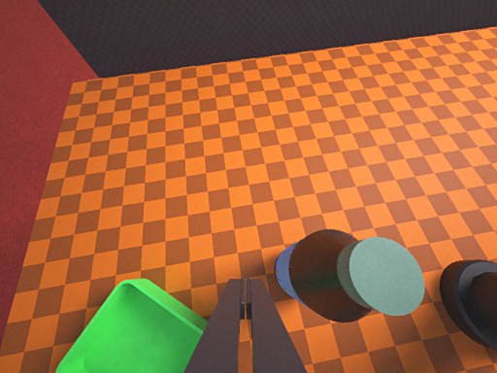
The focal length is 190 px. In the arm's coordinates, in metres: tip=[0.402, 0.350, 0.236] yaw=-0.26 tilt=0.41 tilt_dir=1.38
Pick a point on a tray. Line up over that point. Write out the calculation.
Tray: at (136, 333)
Spot straight below the gripper: (249, 275)
Gap right in the image ~ -0.125 m
Gap up in the image ~ -0.059 m
Image right, in the arm's axes = (cos(yaw), sin(yaw)) = (cos(-0.26), sin(-0.26)) = (0.966, -0.257)
Image up, in the arm's axes = (-sin(yaw), cos(yaw)) = (0.257, 0.966)
Move = gap right * image right + gap up * image up = -0.125 * (0.966, -0.257) + (-0.059) * (0.257, 0.966) = (-0.136, -0.025) m
New position = tip + move = (0.402, 0.350) + (-0.136, -0.025) = (0.266, 0.325) m
Distance to move = sqrt((-0.136)**2 + (-0.025)**2) = 0.138 m
Lined up before moving (within 0.02 m)? 0.138 >= 0.02, so no
